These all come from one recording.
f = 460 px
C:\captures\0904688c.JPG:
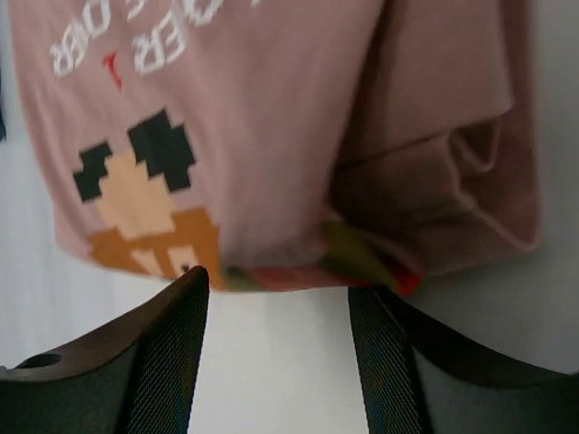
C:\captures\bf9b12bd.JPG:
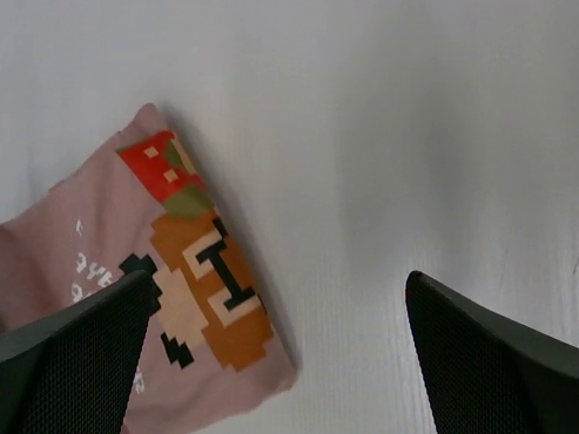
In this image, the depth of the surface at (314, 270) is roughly 9.7 inches.
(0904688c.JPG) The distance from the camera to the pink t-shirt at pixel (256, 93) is 4.6 inches.
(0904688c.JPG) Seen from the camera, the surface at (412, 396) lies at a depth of 3.0 inches.
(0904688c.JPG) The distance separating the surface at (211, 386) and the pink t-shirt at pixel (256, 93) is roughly 6.2 inches.
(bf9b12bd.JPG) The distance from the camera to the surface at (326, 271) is 9.6 inches.
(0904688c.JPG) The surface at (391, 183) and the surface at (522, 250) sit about 1.4 inches from each other.
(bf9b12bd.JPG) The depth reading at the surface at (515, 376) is 3.1 inches.
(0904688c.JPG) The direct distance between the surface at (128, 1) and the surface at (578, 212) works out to 5.9 inches.
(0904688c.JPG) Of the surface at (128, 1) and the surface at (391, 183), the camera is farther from the surface at (128, 1).
